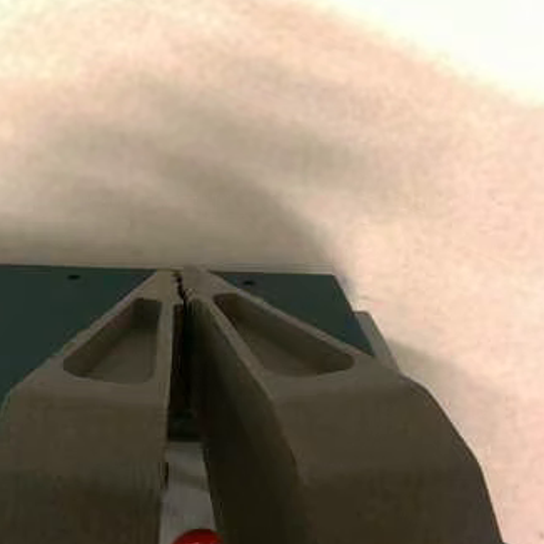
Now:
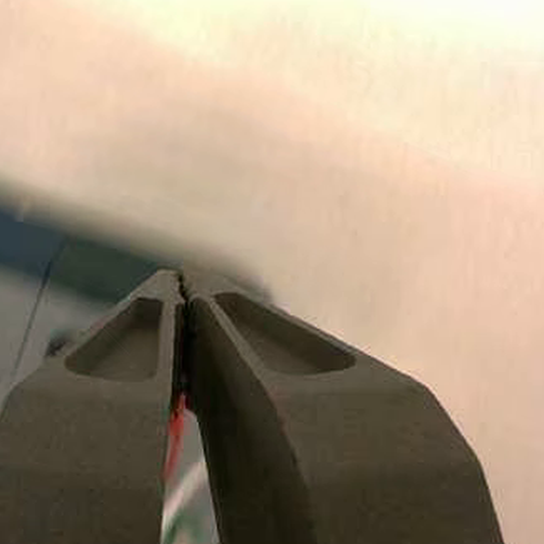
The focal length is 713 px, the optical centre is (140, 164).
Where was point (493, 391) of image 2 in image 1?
out of view
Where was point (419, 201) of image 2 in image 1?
out of view
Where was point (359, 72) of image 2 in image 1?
out of view
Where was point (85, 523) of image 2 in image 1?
on the gripper
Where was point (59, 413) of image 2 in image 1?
on the gripper
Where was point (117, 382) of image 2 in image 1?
on the gripper
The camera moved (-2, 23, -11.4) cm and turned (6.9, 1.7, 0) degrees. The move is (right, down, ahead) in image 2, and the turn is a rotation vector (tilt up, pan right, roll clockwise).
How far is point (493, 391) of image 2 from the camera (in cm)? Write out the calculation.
In image 1: out of view, so can't triangulate
Depth by eye ≈ 35.2 cm
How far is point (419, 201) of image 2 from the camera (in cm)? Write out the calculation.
In image 1: out of view, so can't triangulate
Depth by eye ≈ 34.3 cm
